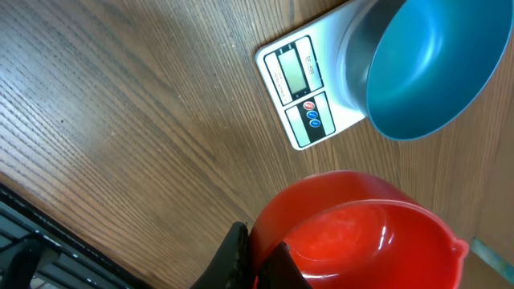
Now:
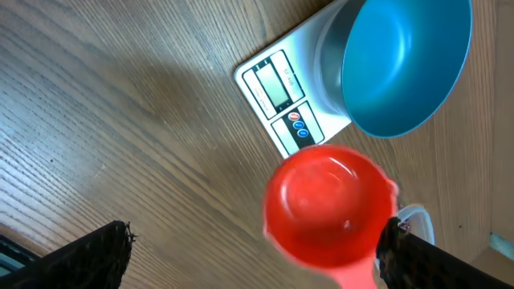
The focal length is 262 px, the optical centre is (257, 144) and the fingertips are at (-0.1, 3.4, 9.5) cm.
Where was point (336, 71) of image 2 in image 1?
[364, 66]
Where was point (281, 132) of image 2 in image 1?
[294, 119]
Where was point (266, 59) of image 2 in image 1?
[290, 44]
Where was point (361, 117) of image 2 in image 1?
[376, 115]
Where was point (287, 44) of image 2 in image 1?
[314, 30]
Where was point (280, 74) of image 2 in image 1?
[302, 61]
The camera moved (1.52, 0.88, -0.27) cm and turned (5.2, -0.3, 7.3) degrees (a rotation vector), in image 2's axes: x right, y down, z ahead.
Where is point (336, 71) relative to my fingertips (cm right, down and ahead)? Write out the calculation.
Same point in image 1: (364, 66)
Lens distortion: small
Corrected for the turn = (364, 66) rotated by (-5.2, 0.3, -7.3) degrees = (354, 78)
Disparity in x = 354 - 336 = 18 px
Pixels from centre = 354 - 257 = 97 px
Depth = (focal length × move right - pixels from centre × move ahead) / disparity = (262 × 1.52 - 97 × (-0.27)) / 18 = (398.24 - (-26.19)) / 18 = 424.43 / 18 = 23.6 cm
Right of the camera ≈ 7.2 cm
Down from the camera ≈ -6.7 cm
Offset = (right, down, depth) - fingertips = (7.2, -6.7, 23.6) - (-0.1, 3.4, 9.5) = (7.3, -10.1, 14.1) cm
Between the fingers? no
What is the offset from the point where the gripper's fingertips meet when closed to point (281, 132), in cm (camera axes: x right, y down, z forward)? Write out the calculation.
Same point in image 1: (294, 119)
Lens distortion: small
Corrected for the turn = (294, 119) rotated by (-5.2, 0.3, -7.3) degrees = (293, 138)
Disparity in x = 293 - 281 = 12 px
Pixels from centre = 293 - 257 = 36 px
Depth = (focal length × move right - pixels from centre × move ahead) / disparity = (262 × 1.52 - 36 × (-0.27)) / 12 = (398.24 - (-9.72)) / 12 = 407.96 / 12 = 34.0 cm
Right of the camera = (x - centre x) × depth / focal length = (281 - 257) × 34.0 / 262 = 3.1 cm
Down from the camera = (y - centre y) × depth / focal length = (132 - 144) × 34.0 / 262 = -1.6 cm
Offset = (right, down, depth) - fingertips = (3.1, -1.6, 34.0) - (-0.1, 3.4, 9.5) = (3.2, -5.0, 24.5) cm
Between the fingers? no
